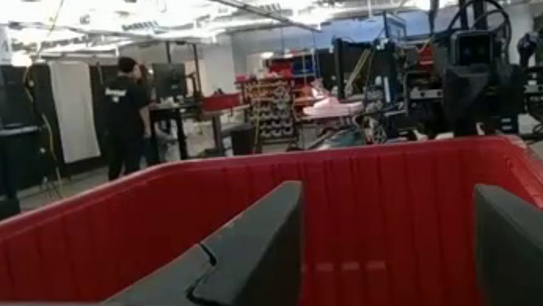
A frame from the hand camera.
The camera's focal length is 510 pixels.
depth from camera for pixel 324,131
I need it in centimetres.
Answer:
249.5
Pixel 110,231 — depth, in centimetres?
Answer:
57.3
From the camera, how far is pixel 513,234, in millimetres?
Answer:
77
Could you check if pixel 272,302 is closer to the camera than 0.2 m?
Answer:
Yes.
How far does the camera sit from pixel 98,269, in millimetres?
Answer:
543
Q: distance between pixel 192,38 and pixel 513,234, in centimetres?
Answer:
669.5
